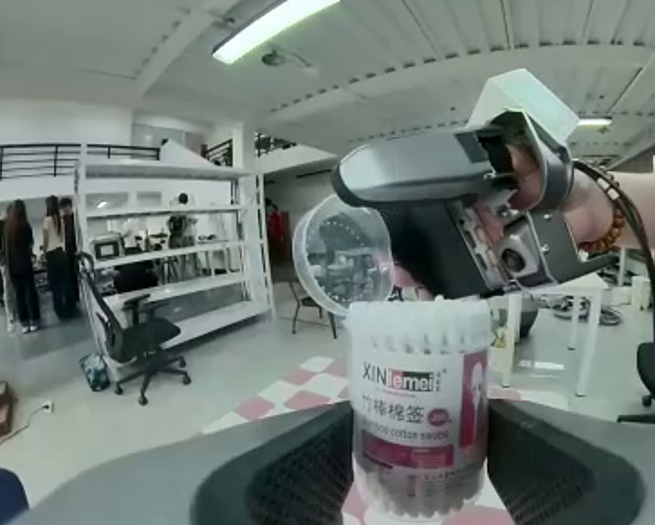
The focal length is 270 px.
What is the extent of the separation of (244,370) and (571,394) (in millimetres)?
2609

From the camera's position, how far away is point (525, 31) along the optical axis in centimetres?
161.1

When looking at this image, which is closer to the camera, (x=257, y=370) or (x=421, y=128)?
(x=257, y=370)

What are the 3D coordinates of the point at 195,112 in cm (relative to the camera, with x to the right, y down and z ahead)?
(-176.4, -186.3, 333.6)

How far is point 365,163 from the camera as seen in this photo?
0.388 feet

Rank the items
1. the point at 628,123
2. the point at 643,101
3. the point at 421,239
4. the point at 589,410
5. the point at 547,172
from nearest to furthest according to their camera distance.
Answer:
the point at 547,172, the point at 421,239, the point at 589,410, the point at 643,101, the point at 628,123

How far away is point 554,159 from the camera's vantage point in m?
0.114

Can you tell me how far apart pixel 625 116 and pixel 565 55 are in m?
2.476

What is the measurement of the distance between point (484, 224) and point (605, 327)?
11.251ft

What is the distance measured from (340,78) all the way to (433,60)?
3.759 feet

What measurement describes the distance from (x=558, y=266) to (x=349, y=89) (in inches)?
149.14

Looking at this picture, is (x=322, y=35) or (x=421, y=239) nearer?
(x=421, y=239)

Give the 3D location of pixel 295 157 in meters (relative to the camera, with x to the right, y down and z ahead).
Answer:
(-0.769, -2.258, 5.978)

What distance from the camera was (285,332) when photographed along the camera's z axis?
3.171m

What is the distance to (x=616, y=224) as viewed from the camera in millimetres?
139

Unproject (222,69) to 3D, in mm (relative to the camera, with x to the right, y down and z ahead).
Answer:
(-1282, -2099, 2796)

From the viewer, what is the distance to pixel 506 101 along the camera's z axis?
0.134 m

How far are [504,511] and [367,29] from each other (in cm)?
309.9

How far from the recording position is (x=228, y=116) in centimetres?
363.7

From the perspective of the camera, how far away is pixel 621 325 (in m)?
1.834

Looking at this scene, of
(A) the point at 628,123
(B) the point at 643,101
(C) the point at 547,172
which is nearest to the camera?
(C) the point at 547,172

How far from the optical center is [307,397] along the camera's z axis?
544 millimetres

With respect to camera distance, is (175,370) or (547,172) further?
(175,370)
